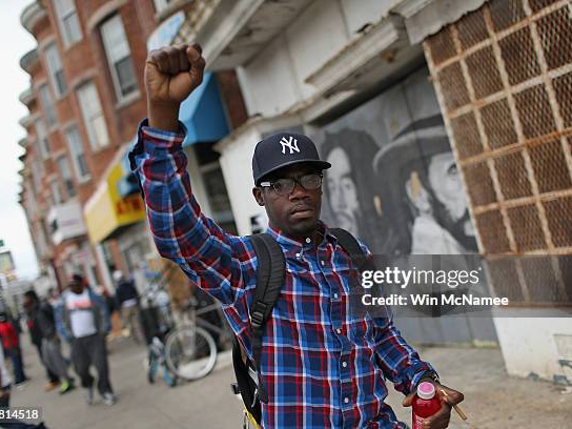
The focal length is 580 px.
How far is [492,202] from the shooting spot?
15.0 ft

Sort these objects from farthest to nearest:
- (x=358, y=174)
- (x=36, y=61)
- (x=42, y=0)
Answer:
1. (x=36, y=61)
2. (x=42, y=0)
3. (x=358, y=174)

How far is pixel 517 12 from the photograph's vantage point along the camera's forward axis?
12.9 feet

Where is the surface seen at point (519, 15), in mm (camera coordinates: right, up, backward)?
(1600, 1363, -3933)

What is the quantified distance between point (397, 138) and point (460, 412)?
15.0ft

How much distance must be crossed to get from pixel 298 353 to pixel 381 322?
48 centimetres

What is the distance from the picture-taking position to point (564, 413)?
150 inches

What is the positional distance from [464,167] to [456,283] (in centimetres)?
137

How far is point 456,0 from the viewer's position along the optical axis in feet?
14.2

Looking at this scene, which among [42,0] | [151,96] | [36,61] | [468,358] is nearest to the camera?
[151,96]

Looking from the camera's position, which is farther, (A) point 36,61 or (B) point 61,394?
(A) point 36,61

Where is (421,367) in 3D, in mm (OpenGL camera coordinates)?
(498, -563, -2121)

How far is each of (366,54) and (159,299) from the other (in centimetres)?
622

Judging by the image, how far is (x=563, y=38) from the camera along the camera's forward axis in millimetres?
3705

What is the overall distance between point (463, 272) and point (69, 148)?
20199 mm

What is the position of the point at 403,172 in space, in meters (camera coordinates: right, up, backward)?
(1.29, 0.46, -6.34)

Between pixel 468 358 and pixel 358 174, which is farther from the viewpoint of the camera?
pixel 358 174

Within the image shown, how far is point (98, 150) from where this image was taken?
1827cm

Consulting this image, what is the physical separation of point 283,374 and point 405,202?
480 cm

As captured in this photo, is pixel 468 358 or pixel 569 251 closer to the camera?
pixel 569 251

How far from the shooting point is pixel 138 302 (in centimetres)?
980

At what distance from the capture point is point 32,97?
1193 inches

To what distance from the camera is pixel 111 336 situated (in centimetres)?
1916
